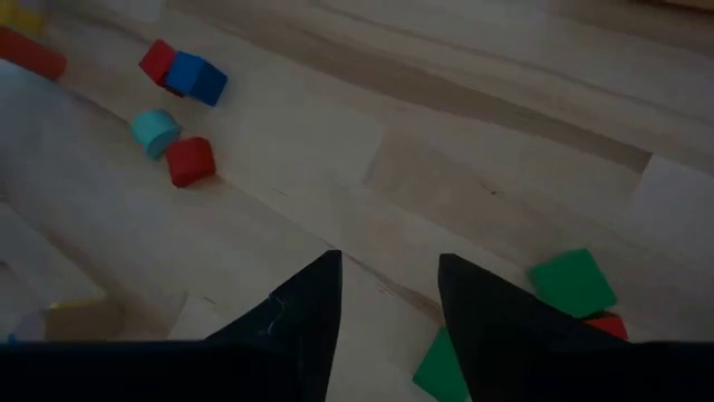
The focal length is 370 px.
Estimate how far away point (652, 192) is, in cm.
20.5
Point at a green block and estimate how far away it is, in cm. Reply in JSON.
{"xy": [569, 280], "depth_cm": 18.5}
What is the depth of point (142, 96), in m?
0.34
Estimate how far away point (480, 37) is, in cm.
25.0
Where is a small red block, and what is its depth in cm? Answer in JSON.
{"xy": [190, 152], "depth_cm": 29.1}
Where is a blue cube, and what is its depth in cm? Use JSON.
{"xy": [196, 79], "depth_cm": 28.6}
